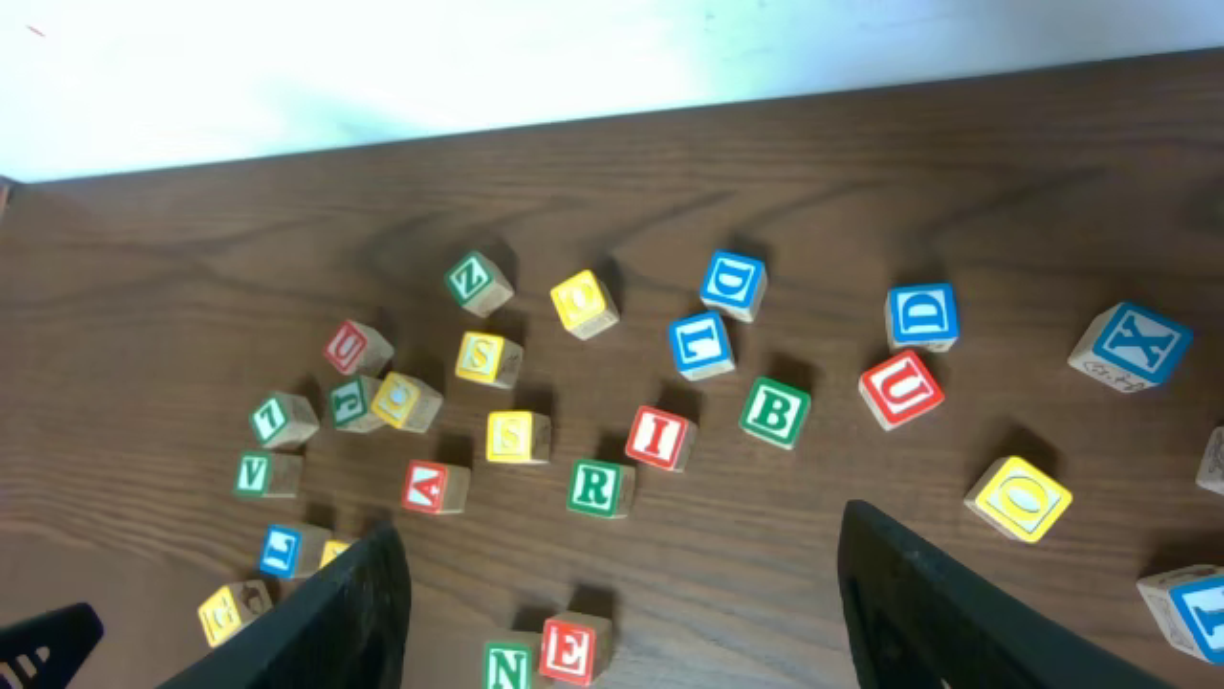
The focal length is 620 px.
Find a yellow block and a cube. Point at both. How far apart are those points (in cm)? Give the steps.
Yellow block: pixel (479, 364), depth ≈ 40.1 cm
Cube: pixel (584, 305), depth ≈ 38.6 cm
Offset across the image ≈ 7.8 cm
Depth offset = 40.1 - 38.6 = 1.5 cm
Straight-line distance = √(offset across the image² + depth offset²) = √(7.8² + 1.5²) = 7.9 cm
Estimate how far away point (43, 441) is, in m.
0.572
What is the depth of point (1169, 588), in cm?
26.4
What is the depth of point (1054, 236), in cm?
33.5
